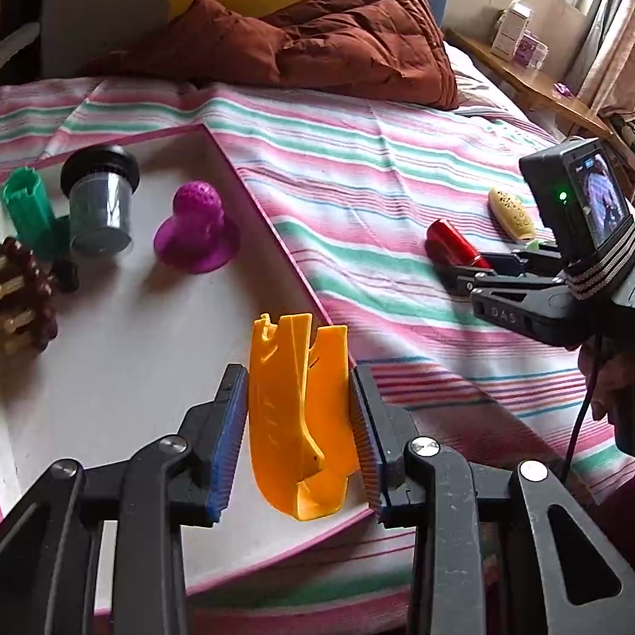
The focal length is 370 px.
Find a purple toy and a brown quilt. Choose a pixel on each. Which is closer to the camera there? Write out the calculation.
Purple toy: at (197, 239), depth ≈ 22.4 cm
Brown quilt: at (367, 38), depth ≈ 44.1 cm
Depths: 22.4 < 44.1
Closer: purple toy
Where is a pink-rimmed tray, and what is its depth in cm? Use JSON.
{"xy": [143, 347], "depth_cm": 19.3}
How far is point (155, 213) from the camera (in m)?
0.255
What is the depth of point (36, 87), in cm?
36.4
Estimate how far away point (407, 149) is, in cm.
39.4
